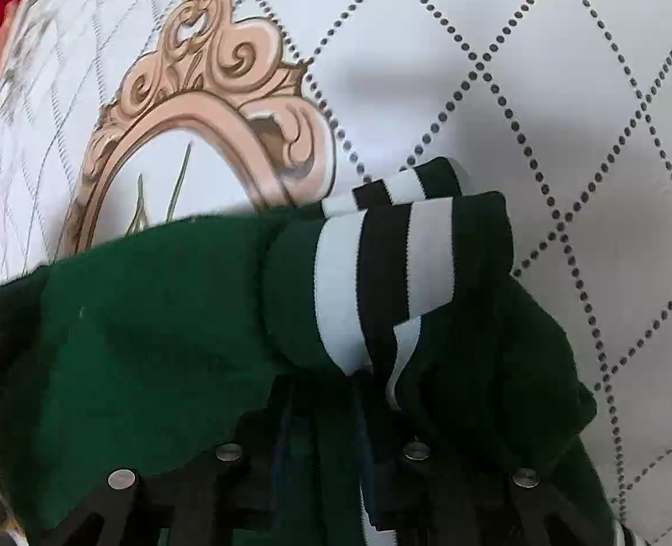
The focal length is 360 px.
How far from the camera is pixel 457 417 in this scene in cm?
7.4

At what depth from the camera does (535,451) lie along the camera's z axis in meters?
0.066

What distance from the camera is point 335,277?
9.2 cm

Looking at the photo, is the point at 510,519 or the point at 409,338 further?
the point at 409,338

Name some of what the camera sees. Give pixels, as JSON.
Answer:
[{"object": "green striped sweater", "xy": [166, 339]}]

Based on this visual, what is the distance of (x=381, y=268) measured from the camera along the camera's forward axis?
0.288 ft

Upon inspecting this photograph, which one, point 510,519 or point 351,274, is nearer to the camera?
point 510,519

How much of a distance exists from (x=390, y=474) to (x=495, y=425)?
29mm

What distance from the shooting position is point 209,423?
4.41 inches

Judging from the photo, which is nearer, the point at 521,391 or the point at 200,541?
the point at 200,541

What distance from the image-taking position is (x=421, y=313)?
0.275ft

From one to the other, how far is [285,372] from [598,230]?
4.54 inches

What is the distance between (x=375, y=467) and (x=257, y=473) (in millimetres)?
24

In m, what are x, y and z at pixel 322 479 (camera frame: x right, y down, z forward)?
(-0.004, 0.063, 0.095)

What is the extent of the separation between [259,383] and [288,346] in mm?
20

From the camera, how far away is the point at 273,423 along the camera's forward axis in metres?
0.079

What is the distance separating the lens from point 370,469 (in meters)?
0.063

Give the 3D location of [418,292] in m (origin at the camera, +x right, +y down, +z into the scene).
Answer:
(0.020, 0.005, 0.085)
